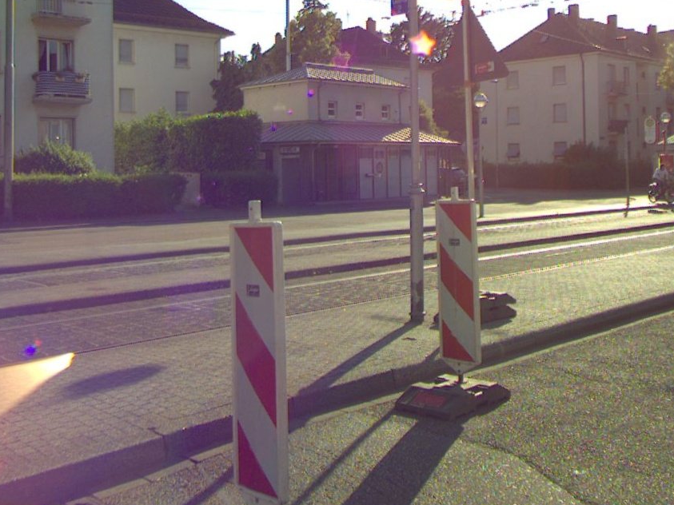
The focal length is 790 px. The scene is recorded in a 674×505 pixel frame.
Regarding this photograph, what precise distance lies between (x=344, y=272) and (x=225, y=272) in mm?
1870

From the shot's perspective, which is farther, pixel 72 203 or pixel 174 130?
pixel 174 130

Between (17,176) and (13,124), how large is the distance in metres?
5.10

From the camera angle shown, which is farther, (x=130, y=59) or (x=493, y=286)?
(x=130, y=59)

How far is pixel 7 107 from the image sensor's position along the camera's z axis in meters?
22.2

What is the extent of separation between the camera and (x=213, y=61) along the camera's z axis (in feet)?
165

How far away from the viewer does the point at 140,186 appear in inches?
1017

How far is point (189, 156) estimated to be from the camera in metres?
32.5

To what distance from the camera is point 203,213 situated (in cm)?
2619

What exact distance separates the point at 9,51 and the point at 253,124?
9.67 m

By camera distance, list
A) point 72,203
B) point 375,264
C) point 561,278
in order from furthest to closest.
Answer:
point 72,203 > point 375,264 > point 561,278

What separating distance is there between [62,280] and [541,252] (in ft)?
27.2

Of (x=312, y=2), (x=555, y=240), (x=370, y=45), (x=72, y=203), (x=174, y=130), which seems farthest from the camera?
(x=370, y=45)

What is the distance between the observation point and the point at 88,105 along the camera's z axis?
95.5ft

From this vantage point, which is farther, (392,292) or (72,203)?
(72,203)

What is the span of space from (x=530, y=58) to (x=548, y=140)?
261 inches

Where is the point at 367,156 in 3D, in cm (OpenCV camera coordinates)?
(130, -409, 3532)

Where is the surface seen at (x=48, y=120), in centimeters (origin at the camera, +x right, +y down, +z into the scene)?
(-1072, -466, 2815)

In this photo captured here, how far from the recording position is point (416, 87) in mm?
7546

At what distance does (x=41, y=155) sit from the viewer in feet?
81.9

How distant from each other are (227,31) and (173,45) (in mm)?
4145

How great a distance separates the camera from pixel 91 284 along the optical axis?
390 inches

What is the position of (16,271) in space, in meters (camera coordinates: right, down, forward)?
(-5.11, 0.33, 12.25)
